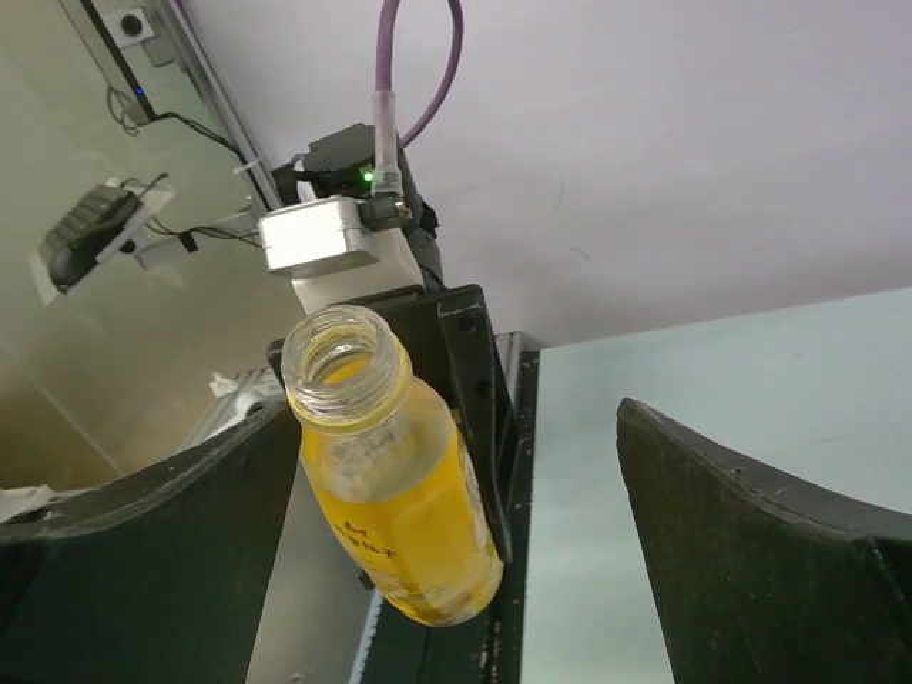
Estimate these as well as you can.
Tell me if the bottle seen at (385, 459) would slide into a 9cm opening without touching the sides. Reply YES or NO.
YES

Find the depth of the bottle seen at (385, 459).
15.4cm or so.

